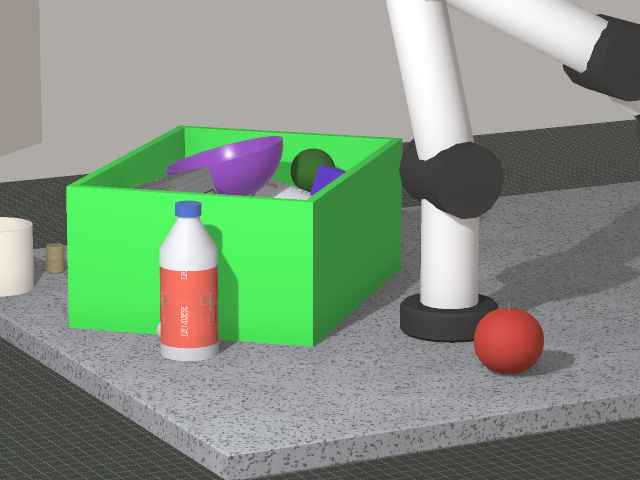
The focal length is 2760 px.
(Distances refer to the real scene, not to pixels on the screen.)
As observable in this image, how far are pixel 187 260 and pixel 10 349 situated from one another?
10.348ft

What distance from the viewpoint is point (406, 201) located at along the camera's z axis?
7.709m

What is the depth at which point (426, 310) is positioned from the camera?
3.192 meters

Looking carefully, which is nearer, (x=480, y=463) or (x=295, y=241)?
(x=295, y=241)

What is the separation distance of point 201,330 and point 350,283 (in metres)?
0.271

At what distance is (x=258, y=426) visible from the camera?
286.3 cm

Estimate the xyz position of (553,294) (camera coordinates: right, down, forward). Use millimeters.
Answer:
(289, 67, 3410)

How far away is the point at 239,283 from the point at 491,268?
18.94 inches

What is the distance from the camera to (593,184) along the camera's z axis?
793.9 cm

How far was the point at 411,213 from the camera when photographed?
3.858 m

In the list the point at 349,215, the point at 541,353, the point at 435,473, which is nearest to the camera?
the point at 541,353

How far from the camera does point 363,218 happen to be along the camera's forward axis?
3346 mm

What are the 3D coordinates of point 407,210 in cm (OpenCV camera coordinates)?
(12.3, -4.1, 387.7)

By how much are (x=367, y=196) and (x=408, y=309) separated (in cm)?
20.7

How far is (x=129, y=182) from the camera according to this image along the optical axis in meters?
3.385

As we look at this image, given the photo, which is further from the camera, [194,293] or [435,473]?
[435,473]

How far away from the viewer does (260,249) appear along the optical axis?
3.160 meters
